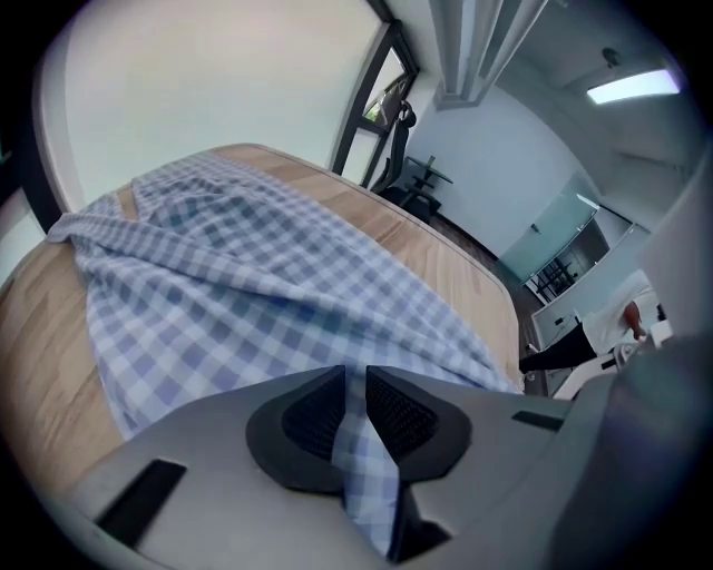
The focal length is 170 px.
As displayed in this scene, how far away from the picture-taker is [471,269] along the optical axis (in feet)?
0.964

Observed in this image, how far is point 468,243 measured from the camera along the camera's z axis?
2.683 m

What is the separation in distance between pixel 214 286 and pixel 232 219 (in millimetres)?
90

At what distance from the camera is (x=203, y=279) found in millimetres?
97

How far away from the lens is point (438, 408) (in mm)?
54

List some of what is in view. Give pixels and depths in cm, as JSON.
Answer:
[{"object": "pants", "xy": [279, 267], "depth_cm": 13.7}]

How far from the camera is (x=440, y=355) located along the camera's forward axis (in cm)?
13.4

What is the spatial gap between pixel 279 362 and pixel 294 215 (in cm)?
15.2

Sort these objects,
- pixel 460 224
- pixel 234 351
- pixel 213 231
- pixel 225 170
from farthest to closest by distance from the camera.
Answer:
pixel 460 224
pixel 225 170
pixel 213 231
pixel 234 351

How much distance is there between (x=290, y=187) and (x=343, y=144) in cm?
138.7

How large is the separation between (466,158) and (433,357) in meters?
3.159

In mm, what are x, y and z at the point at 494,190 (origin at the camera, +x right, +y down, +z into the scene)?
(2177, -1508, 2046)

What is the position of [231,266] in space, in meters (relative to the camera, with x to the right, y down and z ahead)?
(-0.095, -0.014, 0.108)

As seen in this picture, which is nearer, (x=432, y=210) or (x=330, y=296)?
(x=330, y=296)

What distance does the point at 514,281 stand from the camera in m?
2.575

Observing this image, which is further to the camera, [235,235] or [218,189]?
[218,189]

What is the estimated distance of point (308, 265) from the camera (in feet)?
0.495

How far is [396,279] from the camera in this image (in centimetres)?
18.0
